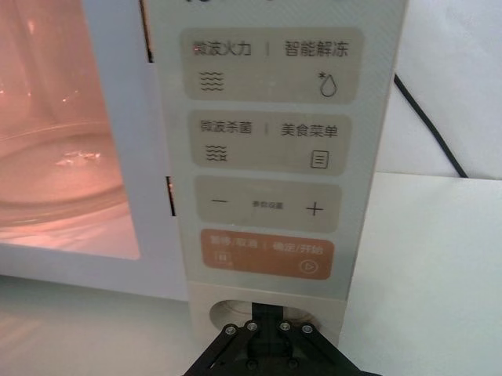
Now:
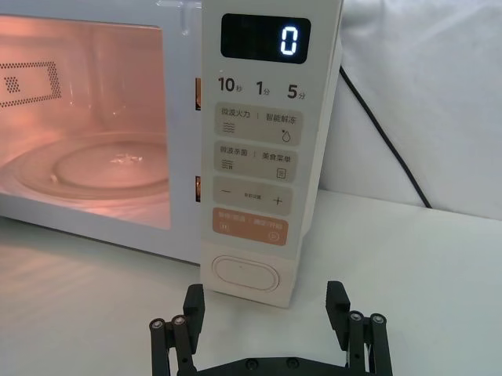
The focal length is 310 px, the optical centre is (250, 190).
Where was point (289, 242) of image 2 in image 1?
[335, 273]
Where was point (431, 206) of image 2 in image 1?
[466, 175]
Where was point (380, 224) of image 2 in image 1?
[414, 205]
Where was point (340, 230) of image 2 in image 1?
[368, 220]
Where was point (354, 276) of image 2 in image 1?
[405, 285]
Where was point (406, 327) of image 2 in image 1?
out of view
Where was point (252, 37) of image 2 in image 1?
out of view
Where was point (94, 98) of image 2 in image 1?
[33, 83]
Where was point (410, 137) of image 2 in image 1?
[441, 91]
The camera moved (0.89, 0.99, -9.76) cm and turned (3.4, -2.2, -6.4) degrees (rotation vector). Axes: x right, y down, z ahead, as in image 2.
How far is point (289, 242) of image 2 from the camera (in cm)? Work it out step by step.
Same point in image 1: (335, 273)
Lens distortion: small
Corrected for the turn = (335, 273) rotated by (-3.4, 2.2, 6.4) degrees = (338, 304)
Parallax in y = 304 - 242 = 62 px
Pixels from centre = 304 - 190 = 114 px
Depth = (focal length · move down - pixels from centre · move ahead) / parallax = (310 · 0.99 - 114 · (-9.76)) / 62 = (306.9 - (-1112.64)) / 62 = 1419.54 / 62 = 22.9 cm
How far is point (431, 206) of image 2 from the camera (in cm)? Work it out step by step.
Same point in image 1: (466, 175)
Lens distortion: small
Corrected for the turn = (466, 175) rotated by (-3.4, 2.2, 6.4) degrees = (484, 219)
Parallax in x = 484 - 431 = 53 px
Pixels from centre = 484 - 250 = 234 px
Depth = (focal length · move right - pixels from centre · move ahead) / parallax = (310 · 0.89 - 234 · (-9.76)) / 53 = (275.9 - (-2283.84)) / 53 = 2559.74 / 53 = 48.3 cm
